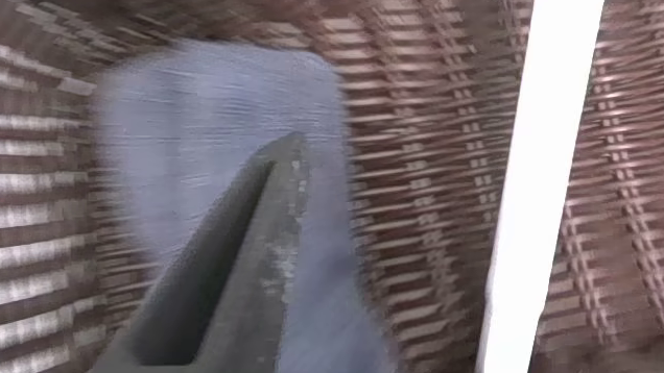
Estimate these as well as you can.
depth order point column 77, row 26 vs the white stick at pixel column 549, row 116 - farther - Point column 77, row 26
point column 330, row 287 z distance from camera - 17 cm
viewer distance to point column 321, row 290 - 17 cm
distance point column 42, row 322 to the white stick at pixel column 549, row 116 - 16 cm
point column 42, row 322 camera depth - 22 cm
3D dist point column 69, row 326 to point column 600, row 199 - 18 cm
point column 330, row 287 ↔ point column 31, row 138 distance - 12 cm
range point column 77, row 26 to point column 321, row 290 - 13 cm
